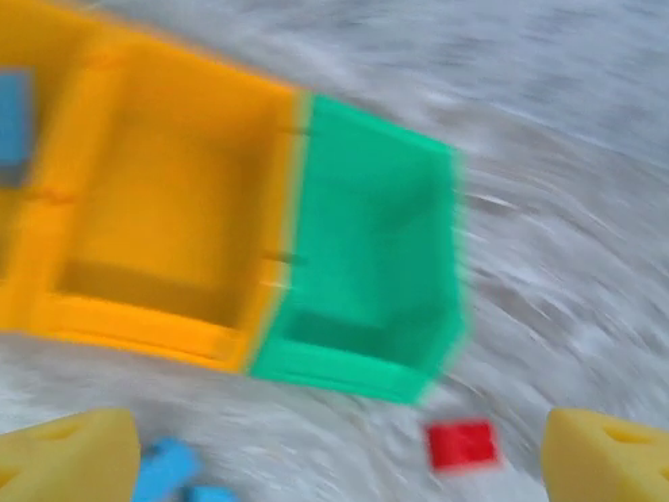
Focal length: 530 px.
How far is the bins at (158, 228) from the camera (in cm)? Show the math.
Physical size ≈ 18.1 cm
Edges: (134, 351), (194, 52)
Apparent size = √((194 - 134)² + (351 - 52)²) = 305 px
Distance = focal length × physical size / apparent size = 530 × 18.1 / 305 = 31.5 cm
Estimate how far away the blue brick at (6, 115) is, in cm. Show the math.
Physical size ≈ 7.1 cm
Edges: (6, 69), (6, 186)
Apparent size = 186 - 69 = 117 px
Distance = focal length × physical size / apparent size = 530 × 7.1 / 117 = 32.2 cm
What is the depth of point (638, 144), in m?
0.643
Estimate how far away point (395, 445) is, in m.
0.368
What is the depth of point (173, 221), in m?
0.358
